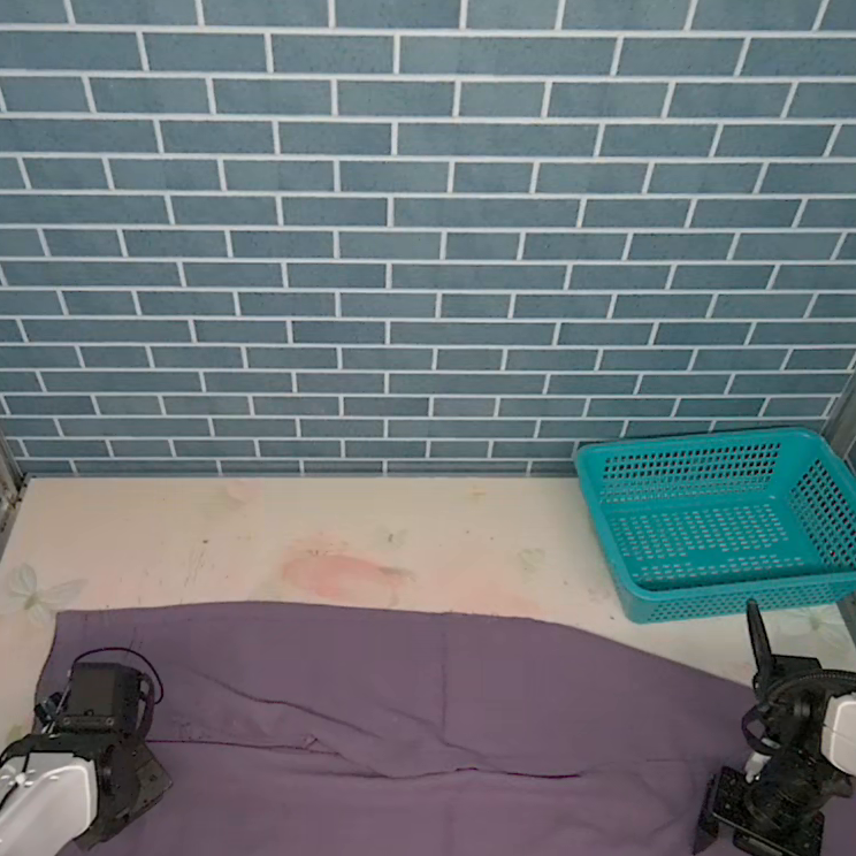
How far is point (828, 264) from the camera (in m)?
1.013
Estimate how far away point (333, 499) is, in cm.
121.9
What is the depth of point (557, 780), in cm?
90.1
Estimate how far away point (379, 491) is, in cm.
124.1
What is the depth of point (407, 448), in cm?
123.7
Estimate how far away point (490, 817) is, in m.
0.905
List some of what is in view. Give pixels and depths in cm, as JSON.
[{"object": "teal plastic basket", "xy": [683, 525], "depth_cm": 119.0}]
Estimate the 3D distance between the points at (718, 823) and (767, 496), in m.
0.568
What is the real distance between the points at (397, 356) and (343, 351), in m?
0.071
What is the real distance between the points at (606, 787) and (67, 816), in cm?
56.8
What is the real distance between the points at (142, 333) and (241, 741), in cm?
53.0
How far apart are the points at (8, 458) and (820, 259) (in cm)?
110.4
